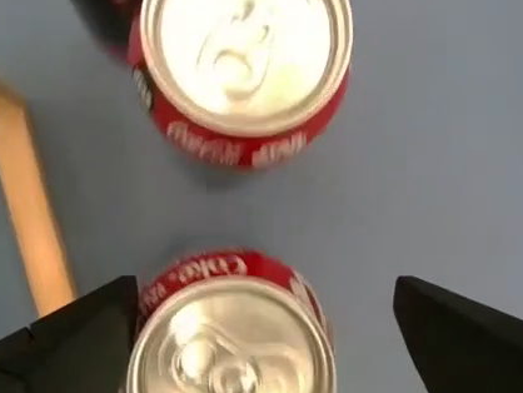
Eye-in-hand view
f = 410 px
- How should I move — left/right, up/down — so the gripper aims at the can located at (242, 56)?
- left 0.7 centimetres, up 6.0 centimetres
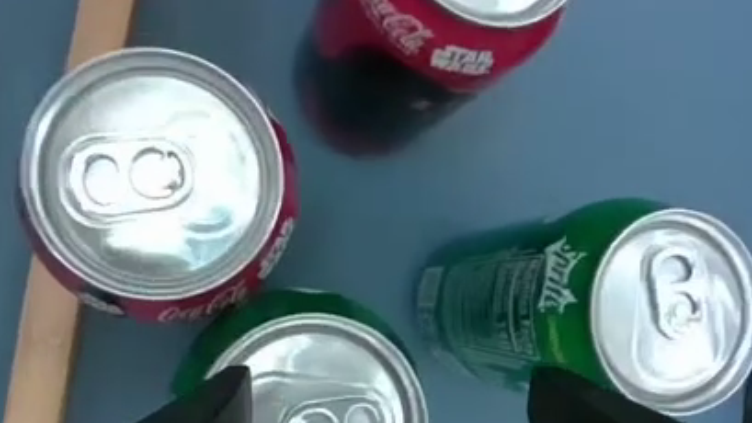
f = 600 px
- How should I move — left/right, up/down — so the gripper aims at the red cola can located at (434, 19)?
- right 1.4 centimetres, up 6.8 centimetres
